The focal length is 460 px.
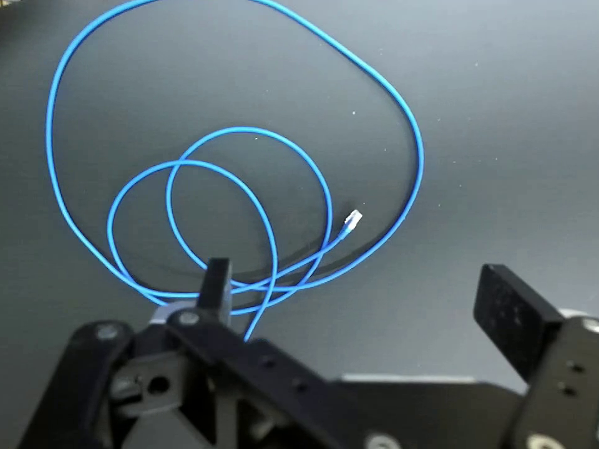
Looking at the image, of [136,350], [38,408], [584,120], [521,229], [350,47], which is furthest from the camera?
[521,229]

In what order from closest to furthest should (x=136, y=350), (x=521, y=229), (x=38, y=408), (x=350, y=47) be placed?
(x=38, y=408)
(x=136, y=350)
(x=350, y=47)
(x=521, y=229)

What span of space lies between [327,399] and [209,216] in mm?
534

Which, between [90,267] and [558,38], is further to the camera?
[90,267]

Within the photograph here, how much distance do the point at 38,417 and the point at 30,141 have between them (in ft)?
1.90

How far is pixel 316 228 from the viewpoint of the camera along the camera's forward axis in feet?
1.99

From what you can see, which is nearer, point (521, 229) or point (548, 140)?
point (548, 140)

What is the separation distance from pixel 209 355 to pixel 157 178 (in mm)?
516

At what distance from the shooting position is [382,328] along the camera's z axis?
66.7 centimetres

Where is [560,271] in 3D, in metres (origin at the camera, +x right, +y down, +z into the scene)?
(0.347, 0.063, 0.636)

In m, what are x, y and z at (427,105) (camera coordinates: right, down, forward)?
(0.150, -0.140, 0.552)

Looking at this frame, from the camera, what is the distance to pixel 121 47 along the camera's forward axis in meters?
0.52

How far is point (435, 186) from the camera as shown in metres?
0.59

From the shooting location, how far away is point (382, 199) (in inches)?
23.38

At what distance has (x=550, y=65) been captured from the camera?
1.765ft

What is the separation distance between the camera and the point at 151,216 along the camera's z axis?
0.60m

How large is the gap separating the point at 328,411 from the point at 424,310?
611 millimetres

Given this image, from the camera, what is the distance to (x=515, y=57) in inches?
21.02

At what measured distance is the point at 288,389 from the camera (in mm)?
84

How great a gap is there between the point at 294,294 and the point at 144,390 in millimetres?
538

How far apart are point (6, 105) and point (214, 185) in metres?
0.27

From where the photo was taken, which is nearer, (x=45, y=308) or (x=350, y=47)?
(x=350, y=47)

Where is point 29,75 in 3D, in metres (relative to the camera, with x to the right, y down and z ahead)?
(-0.324, -0.179, 0.531)
